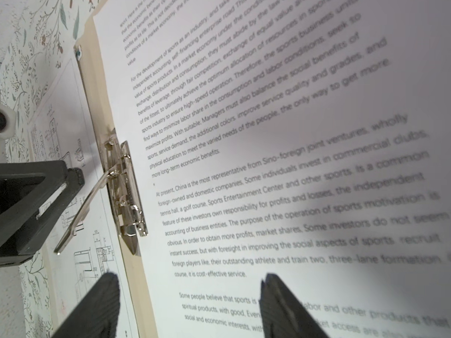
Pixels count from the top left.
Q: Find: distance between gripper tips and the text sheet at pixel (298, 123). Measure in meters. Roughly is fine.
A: Distance from the claw tips to the text sheet at pixel (298, 123) is estimated at 0.08 m.
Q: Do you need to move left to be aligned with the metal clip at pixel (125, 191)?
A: yep
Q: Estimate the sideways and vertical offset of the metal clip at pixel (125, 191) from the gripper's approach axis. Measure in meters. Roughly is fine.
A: To line the gripper up with the metal clip at pixel (125, 191) in its own frame, it should move 0.05 m left and 0.03 m down.
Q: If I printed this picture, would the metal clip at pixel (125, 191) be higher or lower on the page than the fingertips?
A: In the picture, the metal clip at pixel (125, 191) appears higher than the fingertips.
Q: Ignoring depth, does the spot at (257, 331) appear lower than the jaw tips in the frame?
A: Yep.
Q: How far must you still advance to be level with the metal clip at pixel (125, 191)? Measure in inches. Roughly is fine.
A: In the pointing direction, the distance still to close between the jaws and the metal clip at pixel (125, 191) is 4 in.
